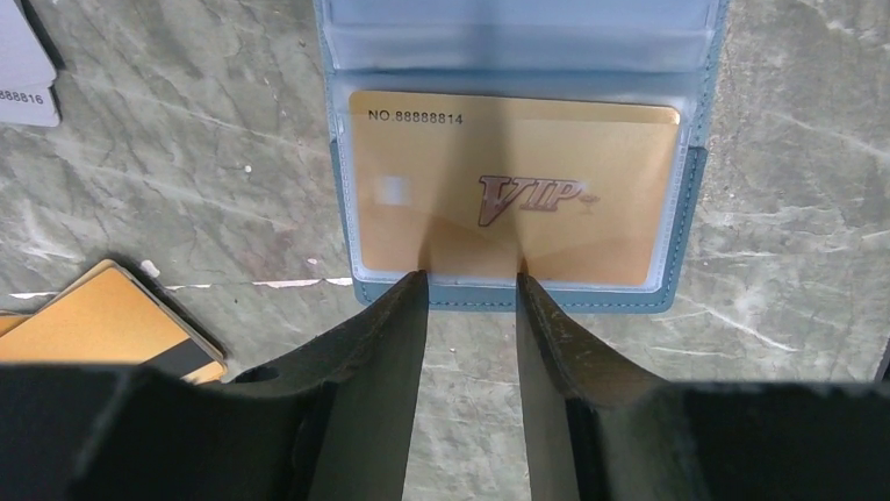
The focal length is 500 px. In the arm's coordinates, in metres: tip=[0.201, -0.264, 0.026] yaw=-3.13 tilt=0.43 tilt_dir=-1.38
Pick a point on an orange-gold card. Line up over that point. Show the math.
Orange-gold card: at (511, 186)
Spot straight below the gripper: (472, 275)
Error right in the picture ≈ 0.011 m
Error up in the picture ≈ 0.030 m
Picture right, in the arm's axes = (cos(yaw), sin(yaw)) = (cos(-3.13), sin(-3.13)) = (-1.000, -0.012)
Picture up, in the arm's axes = (-sin(yaw), cos(yaw)) = (0.012, -1.000)
Move = error right · picture right + error up · picture up = 0.011 · (-1.000, -0.012) + 0.030 · (0.012, -1.000) = (-0.011, -0.030) m
New position = tip + move = (0.201, -0.264) + (-0.011, -0.030) = (0.190, -0.294) m
Length of the move = √((-0.011)² + (-0.030)²) = 0.032 m
Lined up before moving (within 0.02 m)? 0.032 ≥ 0.02, so no
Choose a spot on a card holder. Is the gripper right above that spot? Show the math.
Card holder: at (429, 71)
Spot straight below the gripper: (472, 275)
Error right in the picture ≈ -0.010 m
Error up in the picture ≈ 0.060 m
Picture right, in the arm's axes = (cos(yaw), sin(yaw)) = (cos(-3.13), sin(-3.13)) = (-1.000, -0.012)
Picture up, in the arm's axes = (-sin(yaw), cos(yaw)) = (0.012, -1.000)
Move = error right · picture right + error up · picture up = -0.010 · (-1.000, -0.012) + 0.060 · (0.012, -1.000) = (0.011, -0.060) m
New position = tip + move = (0.201, -0.264) + (0.011, -0.060) = (0.212, -0.324) m
Length of the move = √(0.011² + (-0.060)²) = 0.061 m
Lined up (within 0.02 m)? 0.061 ≥ 0.02, so no
